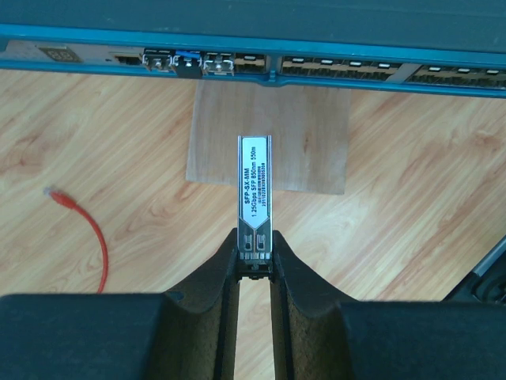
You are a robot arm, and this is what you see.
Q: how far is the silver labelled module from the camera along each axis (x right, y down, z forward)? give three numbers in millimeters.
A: -2, -13, 119
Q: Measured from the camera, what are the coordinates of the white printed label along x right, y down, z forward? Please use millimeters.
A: -1, -5, 119
